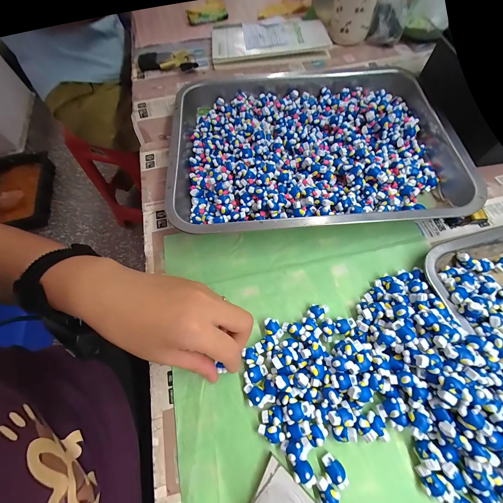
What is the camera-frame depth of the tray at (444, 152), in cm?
32.1
